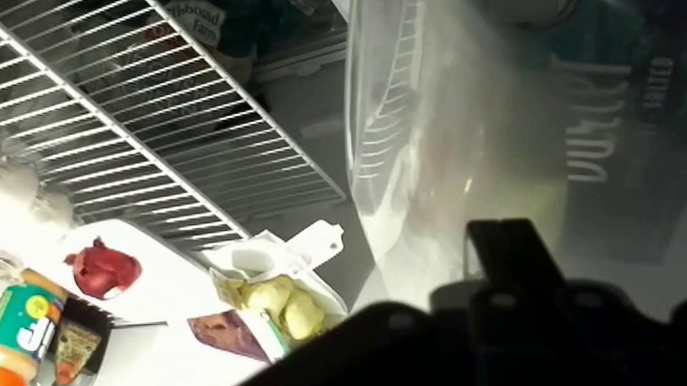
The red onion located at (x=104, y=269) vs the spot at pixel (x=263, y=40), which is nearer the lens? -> red onion located at (x=104, y=269)
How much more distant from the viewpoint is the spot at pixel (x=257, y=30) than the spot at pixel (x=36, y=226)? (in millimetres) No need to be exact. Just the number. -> 330
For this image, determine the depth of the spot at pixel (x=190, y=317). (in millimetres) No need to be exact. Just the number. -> 958
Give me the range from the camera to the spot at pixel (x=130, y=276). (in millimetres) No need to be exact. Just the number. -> 866
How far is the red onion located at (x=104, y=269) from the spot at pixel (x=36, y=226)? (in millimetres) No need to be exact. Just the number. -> 128
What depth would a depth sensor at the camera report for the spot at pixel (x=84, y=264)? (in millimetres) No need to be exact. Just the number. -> 847
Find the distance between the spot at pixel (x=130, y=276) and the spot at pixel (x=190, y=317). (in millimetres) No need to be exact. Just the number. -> 123
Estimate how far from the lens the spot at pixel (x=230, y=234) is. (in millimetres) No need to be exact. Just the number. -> 802
